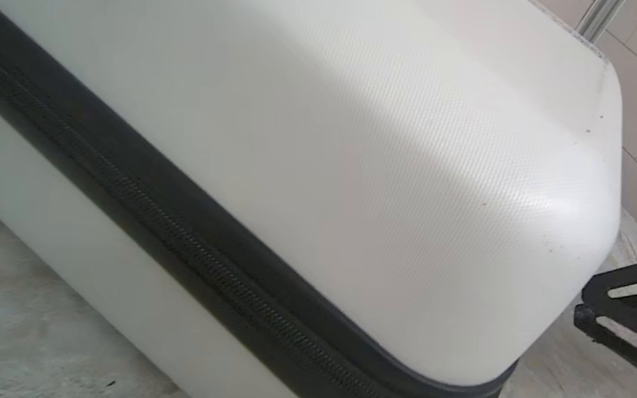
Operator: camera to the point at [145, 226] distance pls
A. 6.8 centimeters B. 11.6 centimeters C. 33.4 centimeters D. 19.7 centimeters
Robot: D. 19.7 centimeters
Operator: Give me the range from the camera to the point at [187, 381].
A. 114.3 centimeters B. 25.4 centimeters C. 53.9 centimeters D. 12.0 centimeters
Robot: B. 25.4 centimeters
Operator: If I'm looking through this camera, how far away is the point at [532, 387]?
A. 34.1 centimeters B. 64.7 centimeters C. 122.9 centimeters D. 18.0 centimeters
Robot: A. 34.1 centimeters
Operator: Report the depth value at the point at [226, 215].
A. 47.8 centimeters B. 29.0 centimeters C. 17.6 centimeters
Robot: C. 17.6 centimeters
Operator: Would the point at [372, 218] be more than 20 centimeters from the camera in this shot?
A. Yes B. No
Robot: B. No
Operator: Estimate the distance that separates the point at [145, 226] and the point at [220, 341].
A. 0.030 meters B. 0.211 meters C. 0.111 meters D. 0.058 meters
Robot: D. 0.058 meters
